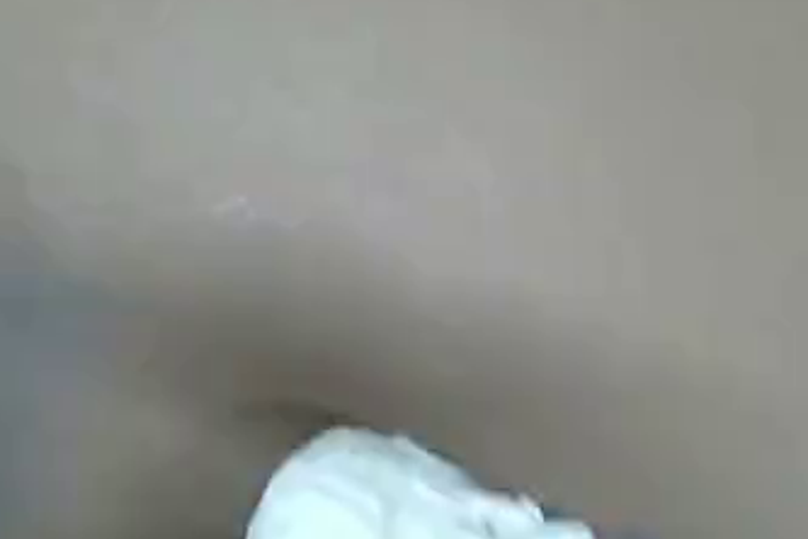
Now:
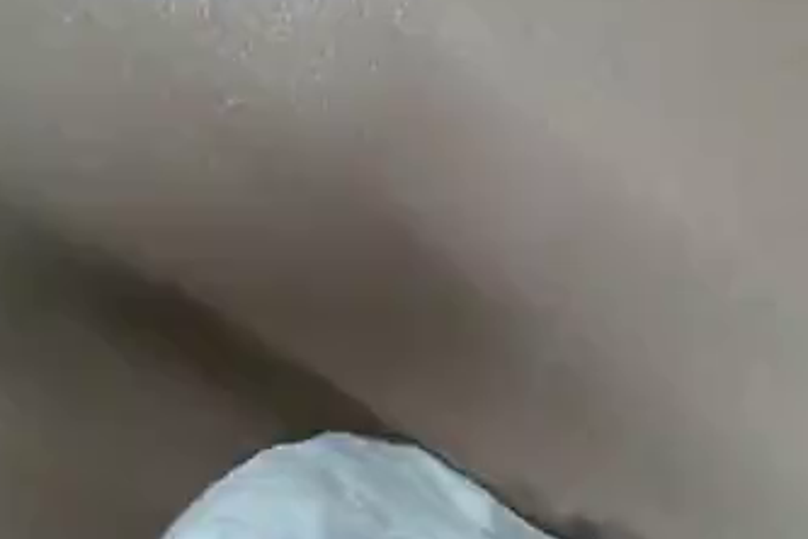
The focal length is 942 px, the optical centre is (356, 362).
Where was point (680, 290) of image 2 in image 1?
[533, 312]
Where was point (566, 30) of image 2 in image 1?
[431, 197]
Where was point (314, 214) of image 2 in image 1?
[327, 323]
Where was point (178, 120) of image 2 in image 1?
[246, 293]
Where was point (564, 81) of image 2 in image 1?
[437, 222]
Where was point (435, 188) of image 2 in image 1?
[386, 293]
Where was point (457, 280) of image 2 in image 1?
[411, 338]
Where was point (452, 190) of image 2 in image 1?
[395, 292]
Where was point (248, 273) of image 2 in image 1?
[300, 361]
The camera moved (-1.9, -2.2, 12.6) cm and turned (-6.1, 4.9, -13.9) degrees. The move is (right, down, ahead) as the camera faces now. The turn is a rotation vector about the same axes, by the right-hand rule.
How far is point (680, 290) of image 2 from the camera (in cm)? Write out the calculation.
Same point in image 1: (533, 312)
Lens distortion: small
With the camera's turn undone = (533, 312) rotated by (6.1, -4.9, 13.9) degrees = (471, 247)
Parallax in x = 471 - 680 = -209 px
Pixels from centre = 471 - 356 = 115 px
Depth = (focal length * move right - pixels from centre * move ahead) / parallax = (942 * (-1.9) - 115 * 12.6) / (-209) = (-1789.8 - 1449) / (-209) = -3238.8 / (-209) = 15.5 cm
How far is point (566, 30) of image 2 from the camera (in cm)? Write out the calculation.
Same point in image 1: (431, 197)
Lens distortion: small
With the camera's turn undone = (431, 197) rotated by (6.1, -4.9, 13.9) degrees = (402, 107)
Parallax in x = 402 - 566 = -164 px
Pixels from centre = 402 - 356 = 46 px
Depth = (focal length * move right - pixels from centre * move ahead) / parallax = (942 * (-1.9) - 46 * 12.6) / (-164) = (-1789.8 - 579.6) / (-164) = -2369.4 / (-164) = 14.4 cm
